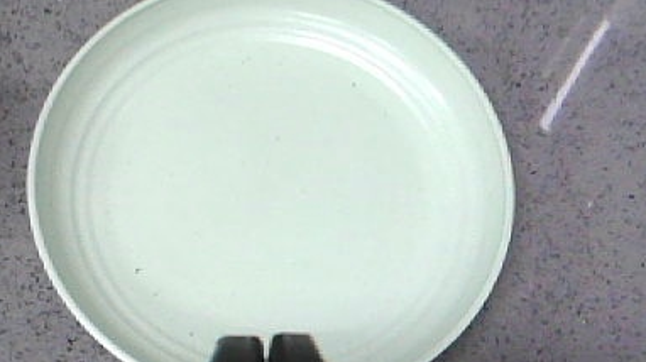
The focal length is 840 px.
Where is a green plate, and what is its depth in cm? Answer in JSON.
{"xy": [266, 156], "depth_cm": 36.7}
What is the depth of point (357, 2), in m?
0.38
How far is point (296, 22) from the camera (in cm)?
38.7
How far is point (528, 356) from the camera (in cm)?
34.7
